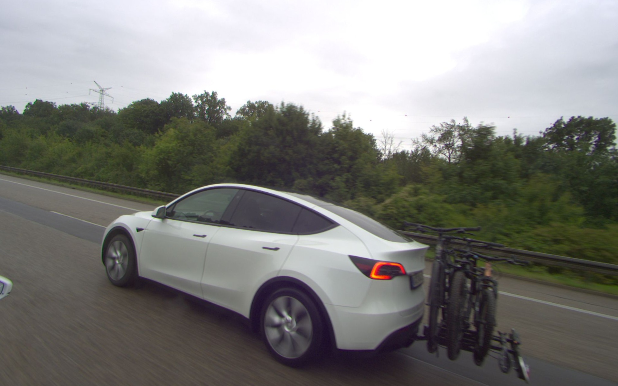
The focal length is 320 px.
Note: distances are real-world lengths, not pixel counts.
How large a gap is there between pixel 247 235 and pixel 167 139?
2854cm

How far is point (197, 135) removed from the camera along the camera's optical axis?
87.6 feet

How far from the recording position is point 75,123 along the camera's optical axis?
7353 cm

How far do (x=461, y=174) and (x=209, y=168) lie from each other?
17156 millimetres

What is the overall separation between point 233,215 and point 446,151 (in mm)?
71063

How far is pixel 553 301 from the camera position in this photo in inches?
279

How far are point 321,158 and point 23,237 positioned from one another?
623 inches

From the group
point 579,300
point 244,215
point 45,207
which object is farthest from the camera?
point 45,207

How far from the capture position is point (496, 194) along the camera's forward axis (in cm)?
1785

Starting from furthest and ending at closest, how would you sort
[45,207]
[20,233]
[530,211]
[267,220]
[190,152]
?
[190,152] → [530,211] → [45,207] → [20,233] → [267,220]

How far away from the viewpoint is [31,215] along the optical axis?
929 centimetres

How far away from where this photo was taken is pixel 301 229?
3.06 metres

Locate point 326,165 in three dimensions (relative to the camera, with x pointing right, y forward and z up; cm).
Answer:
(104, 2016, 219)

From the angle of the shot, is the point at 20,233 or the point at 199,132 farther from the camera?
the point at 199,132

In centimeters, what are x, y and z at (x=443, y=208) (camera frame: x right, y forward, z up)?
(671, 1601, -33)

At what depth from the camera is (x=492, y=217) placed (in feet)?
48.8

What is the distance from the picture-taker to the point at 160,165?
2464 cm

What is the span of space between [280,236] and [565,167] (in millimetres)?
37345

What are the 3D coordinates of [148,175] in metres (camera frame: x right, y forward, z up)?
(-14.79, 28.98, 2.33)

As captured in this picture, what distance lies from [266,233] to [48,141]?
58.0 meters

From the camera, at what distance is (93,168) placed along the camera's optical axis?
107 ft

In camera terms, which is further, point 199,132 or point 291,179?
point 199,132

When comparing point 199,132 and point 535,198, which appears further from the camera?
point 199,132
